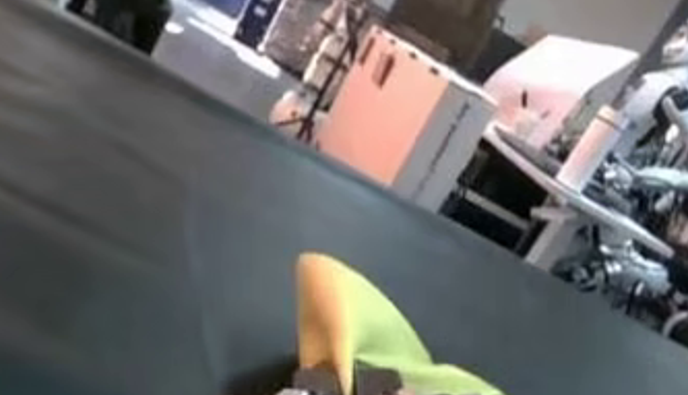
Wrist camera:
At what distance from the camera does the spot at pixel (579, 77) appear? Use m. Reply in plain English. Measured from the camera, the spot at pixel (579, 77) is 2.527 metres away.
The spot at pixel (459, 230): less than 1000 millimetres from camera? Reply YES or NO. YES
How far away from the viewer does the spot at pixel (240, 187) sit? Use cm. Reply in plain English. The range from the camera to the spot at pixel (240, 187) is 42.9 centimetres.
